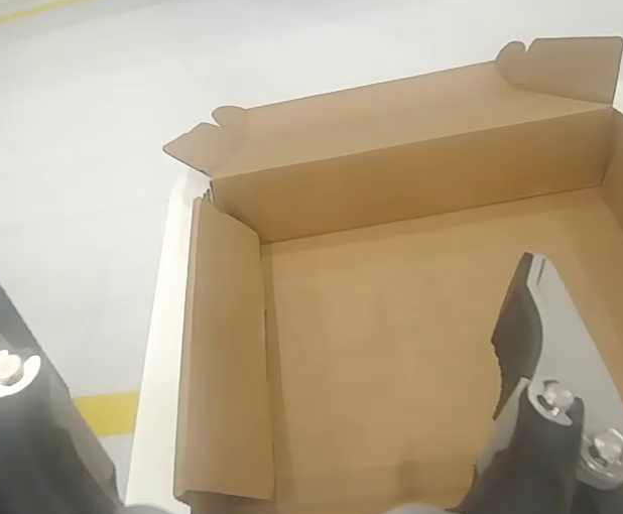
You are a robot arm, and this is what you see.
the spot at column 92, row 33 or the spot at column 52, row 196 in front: the spot at column 52, row 196
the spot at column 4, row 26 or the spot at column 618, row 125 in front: the spot at column 618, row 125
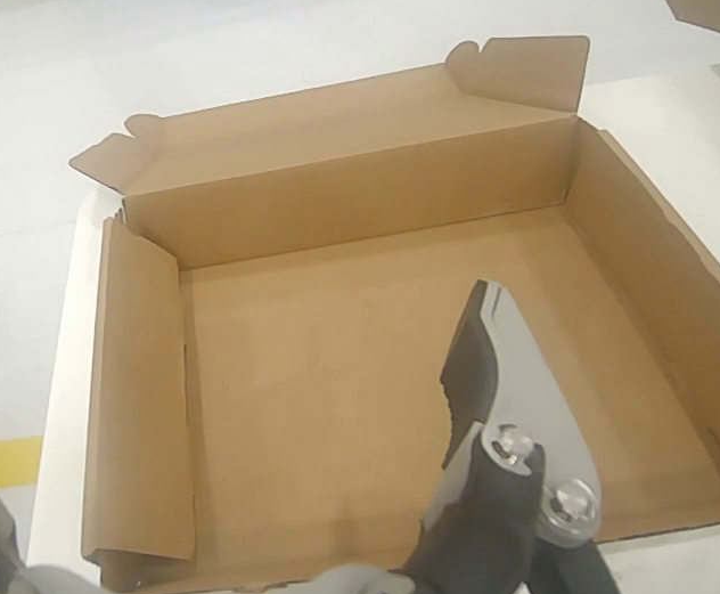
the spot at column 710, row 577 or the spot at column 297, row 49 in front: the spot at column 710, row 577
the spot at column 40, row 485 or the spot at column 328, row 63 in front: the spot at column 40, row 485
